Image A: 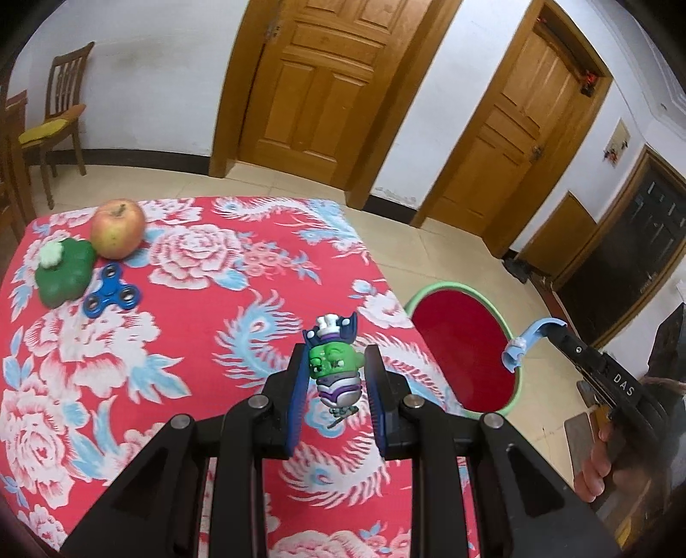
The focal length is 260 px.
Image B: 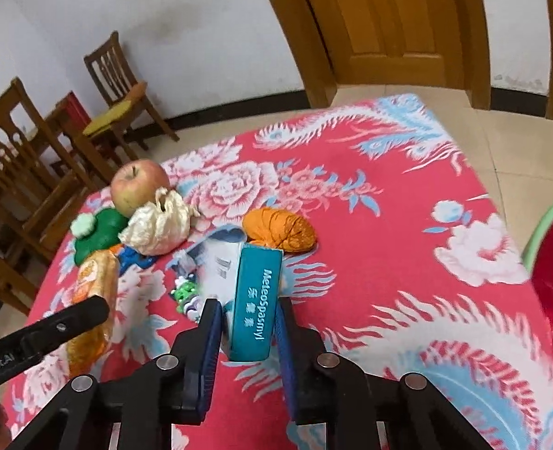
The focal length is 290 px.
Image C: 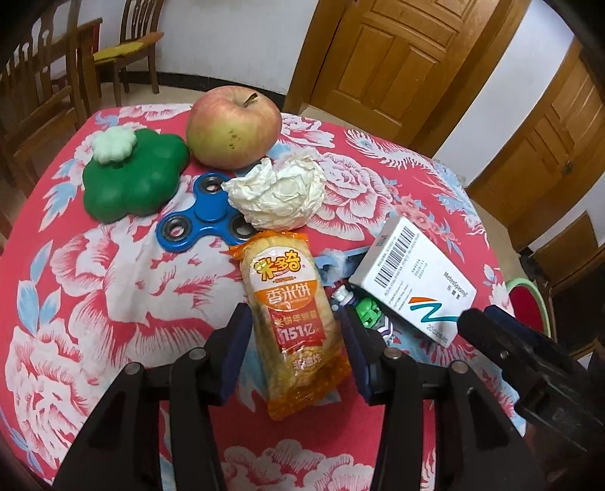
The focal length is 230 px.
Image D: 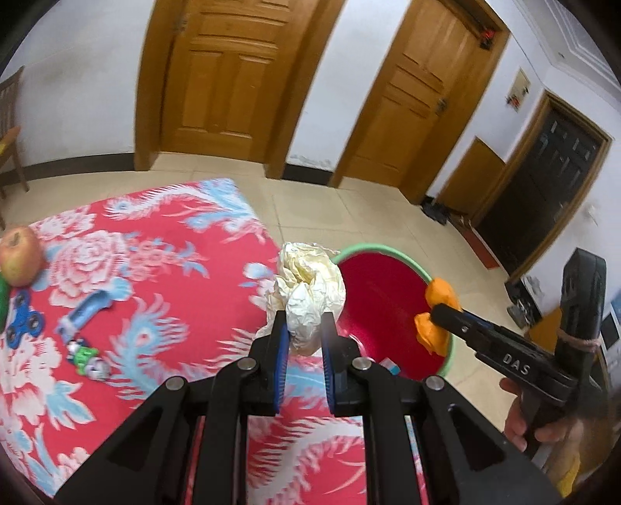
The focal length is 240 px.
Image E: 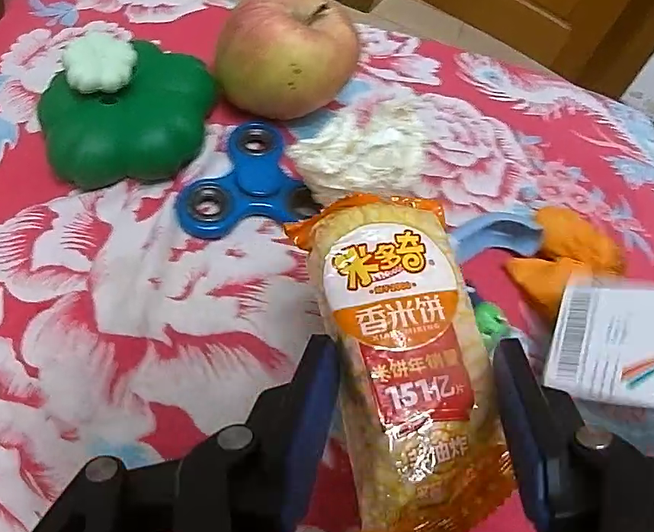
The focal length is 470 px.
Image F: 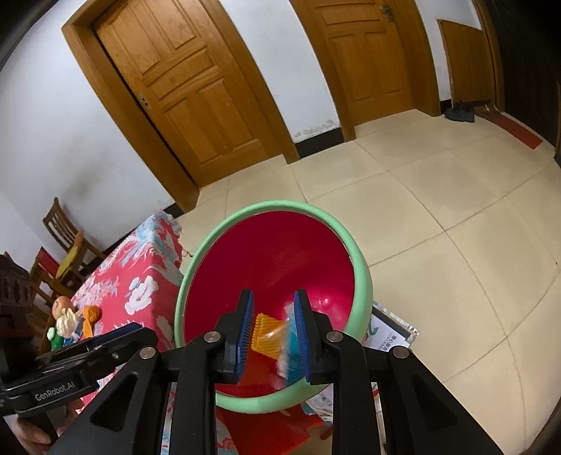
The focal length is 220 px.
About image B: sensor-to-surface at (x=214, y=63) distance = 1.445 m
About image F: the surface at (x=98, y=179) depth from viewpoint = 1.247 m
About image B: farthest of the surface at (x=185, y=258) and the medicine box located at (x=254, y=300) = the surface at (x=185, y=258)
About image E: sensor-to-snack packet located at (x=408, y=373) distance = 0.109 m
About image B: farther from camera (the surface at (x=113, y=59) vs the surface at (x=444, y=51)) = the surface at (x=113, y=59)
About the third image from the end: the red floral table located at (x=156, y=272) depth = 0.215 m
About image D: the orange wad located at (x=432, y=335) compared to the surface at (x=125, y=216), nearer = the orange wad located at (x=432, y=335)
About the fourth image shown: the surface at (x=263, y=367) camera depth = 0.080 m
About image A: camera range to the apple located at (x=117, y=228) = 0.194 m
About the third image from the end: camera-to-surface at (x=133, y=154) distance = 1.067 m
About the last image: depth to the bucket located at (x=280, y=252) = 0.339 m
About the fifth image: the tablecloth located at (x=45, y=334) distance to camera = 0.159 m
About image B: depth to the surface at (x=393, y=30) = 1.156 m
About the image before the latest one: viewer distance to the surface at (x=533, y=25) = 1.387 m
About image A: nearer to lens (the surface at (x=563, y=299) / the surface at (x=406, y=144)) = the surface at (x=406, y=144)
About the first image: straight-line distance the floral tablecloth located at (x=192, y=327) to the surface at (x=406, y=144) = 1.448 m
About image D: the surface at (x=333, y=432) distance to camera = 0.163 m
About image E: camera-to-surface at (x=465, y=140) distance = 0.267 m
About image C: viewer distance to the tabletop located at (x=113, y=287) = 0.107 m
